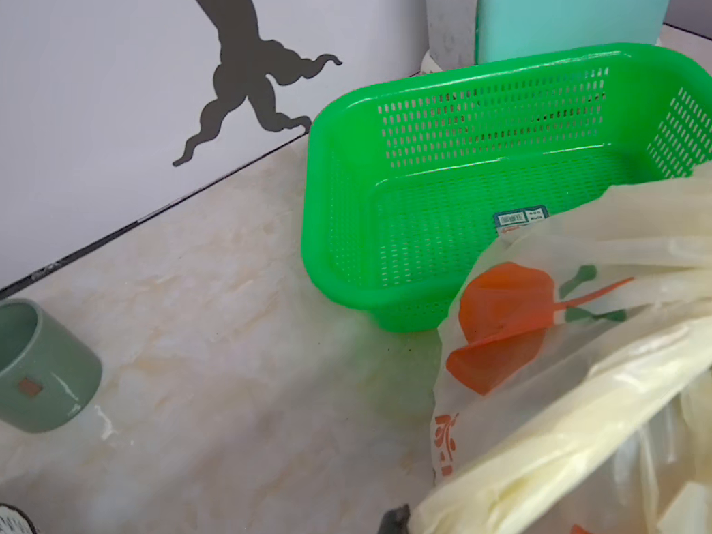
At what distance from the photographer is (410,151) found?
513 millimetres

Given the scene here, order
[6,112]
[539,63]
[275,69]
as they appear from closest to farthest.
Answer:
1. [539,63]
2. [6,112]
3. [275,69]

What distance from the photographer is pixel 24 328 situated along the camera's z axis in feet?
1.371

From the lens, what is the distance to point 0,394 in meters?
0.374

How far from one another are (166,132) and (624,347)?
590 millimetres

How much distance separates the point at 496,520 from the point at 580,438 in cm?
2.0

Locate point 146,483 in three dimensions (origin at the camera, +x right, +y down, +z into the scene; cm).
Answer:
(-16.0, 15.8, 37.1)

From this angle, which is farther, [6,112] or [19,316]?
[6,112]

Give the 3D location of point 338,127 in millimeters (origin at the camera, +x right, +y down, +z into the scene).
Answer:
(-14, -132, 474)

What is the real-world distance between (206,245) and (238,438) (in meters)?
0.225

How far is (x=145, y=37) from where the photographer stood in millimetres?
519

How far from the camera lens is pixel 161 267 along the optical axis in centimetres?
52.0

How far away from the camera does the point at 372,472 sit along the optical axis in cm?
33.8

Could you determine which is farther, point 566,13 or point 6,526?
point 566,13

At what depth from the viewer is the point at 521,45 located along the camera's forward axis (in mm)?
479

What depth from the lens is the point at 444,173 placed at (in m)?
0.520

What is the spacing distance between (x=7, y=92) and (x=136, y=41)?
0.416ft

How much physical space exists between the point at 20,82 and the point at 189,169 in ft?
0.591

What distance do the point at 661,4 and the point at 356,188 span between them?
0.404 meters

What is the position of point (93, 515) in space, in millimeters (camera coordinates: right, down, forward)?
(-194, 176, 364)

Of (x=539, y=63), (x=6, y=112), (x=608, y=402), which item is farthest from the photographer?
(x=6, y=112)

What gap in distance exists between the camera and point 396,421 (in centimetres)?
35.8

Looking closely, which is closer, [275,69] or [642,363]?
[642,363]
